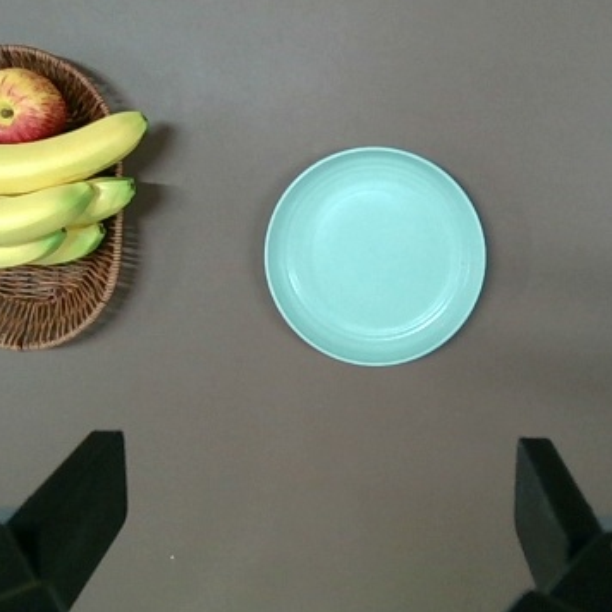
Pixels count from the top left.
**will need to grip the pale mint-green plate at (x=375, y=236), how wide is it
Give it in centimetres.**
Roughly 19.9 centimetres.

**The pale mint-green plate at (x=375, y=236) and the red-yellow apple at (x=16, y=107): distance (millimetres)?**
328 millimetres

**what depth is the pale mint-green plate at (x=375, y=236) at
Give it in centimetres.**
About 61.8 centimetres from the camera.

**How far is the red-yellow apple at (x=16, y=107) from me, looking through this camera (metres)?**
Somewhere near 0.555 metres.

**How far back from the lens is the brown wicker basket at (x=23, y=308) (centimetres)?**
63.7 centimetres from the camera.

